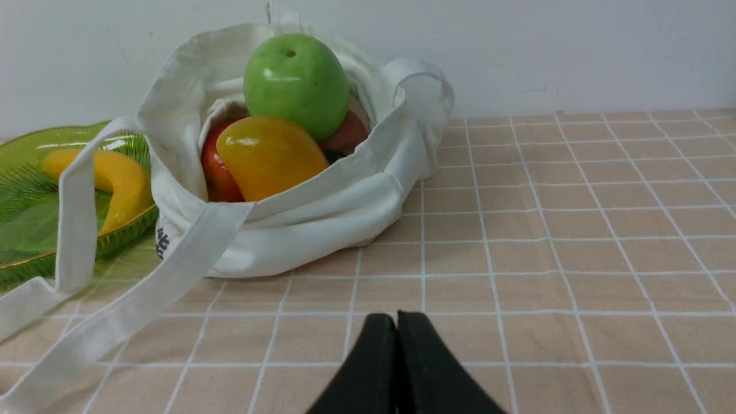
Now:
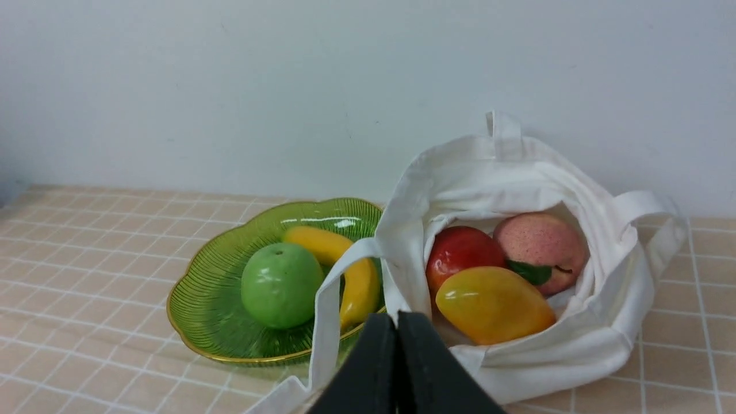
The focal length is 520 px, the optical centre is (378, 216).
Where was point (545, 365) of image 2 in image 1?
[323, 220]
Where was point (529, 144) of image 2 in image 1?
[308, 29]
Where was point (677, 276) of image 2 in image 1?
[455, 163]
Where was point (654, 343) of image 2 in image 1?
[434, 213]
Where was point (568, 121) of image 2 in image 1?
[350, 23]
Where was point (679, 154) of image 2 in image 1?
[452, 56]
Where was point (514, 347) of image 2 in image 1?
[287, 197]
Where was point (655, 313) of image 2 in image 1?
[435, 191]
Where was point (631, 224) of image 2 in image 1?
[400, 86]
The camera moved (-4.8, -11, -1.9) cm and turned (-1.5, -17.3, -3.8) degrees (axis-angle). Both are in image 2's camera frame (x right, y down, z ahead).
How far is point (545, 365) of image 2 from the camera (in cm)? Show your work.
Match in image 1: (323, 220)
Lens distortion: small
Corrected for the turn = (323, 220) rotated by (1.5, 17.3, 3.8) degrees = (482, 208)
Shift in y = 208 − 365 = -157 px
Pixels from centre = 208 − 216 = -8 px
Depth = (focal length × move down − pixels from centre × move ahead) ÷ shift = (520 × (-11) − (-8) × (-1.9)) ÷ (-157) = (-5720 − 15.2) ÷ (-157) = -5735.2 ÷ (-157) = 36.5 cm
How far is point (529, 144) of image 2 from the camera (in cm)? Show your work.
Match in image 1: (308, 29)
Lens distortion: small
Corrected for the turn = (308, 29) rotated by (1.5, 17.3, 3.8) degrees = (480, 13)
Shift in y = 13 − 144 = -131 px
Pixels from centre = 13 − 216 = -203 px
Depth = (focal length × move down − pixels from centre × move ahead) ÷ shift = (520 × (-11) − (-203) × (-1.9)) ÷ (-131) = (-5720 − 385.7) ÷ (-131) = -6105.7 ÷ (-131) = 46.6 cm
